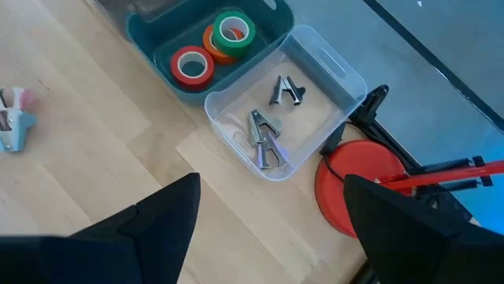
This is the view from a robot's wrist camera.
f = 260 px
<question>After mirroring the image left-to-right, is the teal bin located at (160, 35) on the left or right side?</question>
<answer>Right.</answer>
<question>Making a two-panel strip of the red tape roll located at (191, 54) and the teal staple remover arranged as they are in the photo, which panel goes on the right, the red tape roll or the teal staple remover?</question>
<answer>The red tape roll.</answer>
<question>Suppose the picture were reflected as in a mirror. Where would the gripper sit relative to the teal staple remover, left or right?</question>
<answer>Left.</answer>
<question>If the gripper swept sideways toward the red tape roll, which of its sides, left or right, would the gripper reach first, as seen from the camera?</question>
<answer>Right.</answer>
